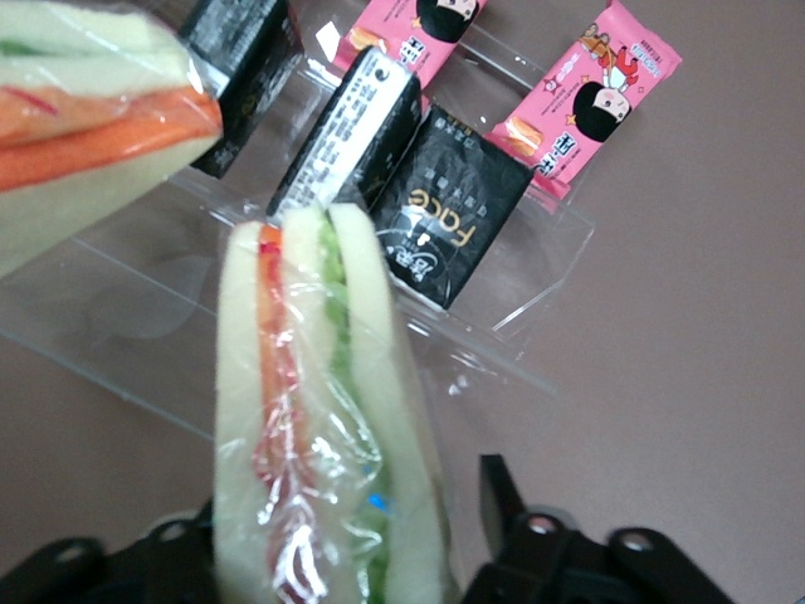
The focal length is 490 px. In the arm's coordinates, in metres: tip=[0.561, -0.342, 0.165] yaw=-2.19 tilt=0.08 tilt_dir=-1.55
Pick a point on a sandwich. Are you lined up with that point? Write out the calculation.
Sandwich: pixel (321, 439)
Where the gripper would land: (377, 469)
Gap right in the image ~ -0.012 m
Gap up in the image ~ 0.025 m
Image right, in the arm's axes = (cos(yaw), sin(yaw)) = (cos(-2.19), sin(-2.19)) = (-0.580, -0.814)
Image up, in the arm's axes = (-sin(yaw), cos(yaw)) = (0.814, -0.580)
Move = gap right * image right + gap up * image up = -0.012 * (-0.580, -0.814) + 0.025 * (0.814, -0.580) = (0.027, -0.005) m
Target = tip + move = (0.561, -0.342) + (0.027, -0.005) = (0.588, -0.347) m
Length of the move = sqrt(0.027**2 + (-0.005)**2) = 0.027 m
Lined up (within 0.02 m)? 0.027 >= 0.02, so no
